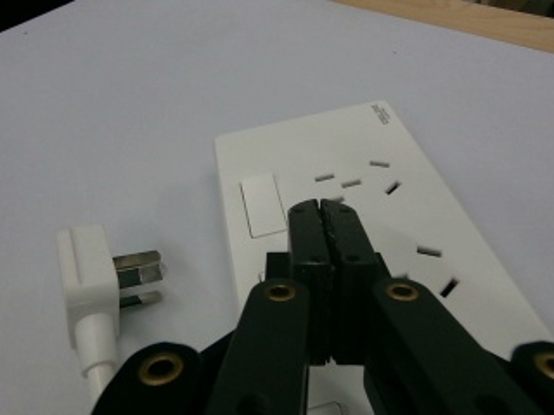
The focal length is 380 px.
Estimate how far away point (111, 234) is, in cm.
17.4
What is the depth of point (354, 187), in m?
0.14
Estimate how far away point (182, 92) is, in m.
0.24
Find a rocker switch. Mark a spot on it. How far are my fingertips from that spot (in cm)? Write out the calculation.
Where the fingertips would meet: at (316, 236), depth ≈ 11.2 cm
Rocker switch: at (260, 206), depth ≈ 14.2 cm
Ahead = object depth − fingertip depth = 14.2 − 11.2 = 3.0 cm
Right of the fingertips ≈ -1.9 cm
Down from the fingertips ≈ -0.9 cm
Distance = √(ahead² + right² + down²) = √(3.0² + (-1.9)² + (-0.9)²) = 3.7 cm
